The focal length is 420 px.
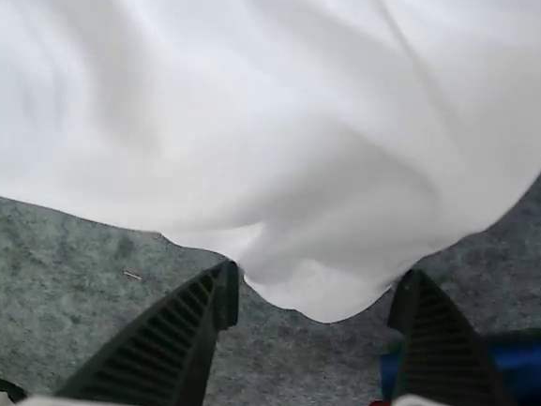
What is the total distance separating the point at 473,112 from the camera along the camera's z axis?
11.6 centimetres

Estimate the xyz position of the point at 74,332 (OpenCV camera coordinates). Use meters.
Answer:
(-0.095, 0.063, 0.205)

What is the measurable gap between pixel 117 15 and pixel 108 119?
3.1cm

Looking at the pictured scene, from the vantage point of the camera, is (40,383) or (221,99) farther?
(40,383)

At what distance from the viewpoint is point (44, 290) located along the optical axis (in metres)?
0.19

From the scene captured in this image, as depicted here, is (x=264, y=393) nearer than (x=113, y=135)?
No

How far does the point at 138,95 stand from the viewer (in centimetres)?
13.1

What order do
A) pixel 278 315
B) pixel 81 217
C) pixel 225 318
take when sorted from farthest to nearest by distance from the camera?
pixel 278 315 → pixel 81 217 → pixel 225 318

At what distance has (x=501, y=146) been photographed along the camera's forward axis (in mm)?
119

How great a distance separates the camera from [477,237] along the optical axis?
0.14 metres

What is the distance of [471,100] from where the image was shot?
0.377 ft

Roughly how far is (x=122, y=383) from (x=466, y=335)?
0.245 feet

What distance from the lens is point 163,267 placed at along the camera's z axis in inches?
6.79

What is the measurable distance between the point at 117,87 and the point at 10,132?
0.04 m

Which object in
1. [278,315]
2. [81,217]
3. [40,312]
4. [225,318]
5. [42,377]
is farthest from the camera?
[42,377]

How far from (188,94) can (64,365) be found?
17.1cm

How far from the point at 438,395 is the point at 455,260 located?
0.259 feet

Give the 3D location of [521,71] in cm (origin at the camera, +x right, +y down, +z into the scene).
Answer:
(6.5, -3.4, 11.0)

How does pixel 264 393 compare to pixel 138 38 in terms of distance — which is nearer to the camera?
pixel 138 38

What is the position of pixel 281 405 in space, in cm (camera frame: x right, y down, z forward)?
(0.6, 10.3, 21.4)

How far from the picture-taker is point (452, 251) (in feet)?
0.48

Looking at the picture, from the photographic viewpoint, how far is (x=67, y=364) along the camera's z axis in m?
0.22

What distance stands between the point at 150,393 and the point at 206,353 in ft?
0.08
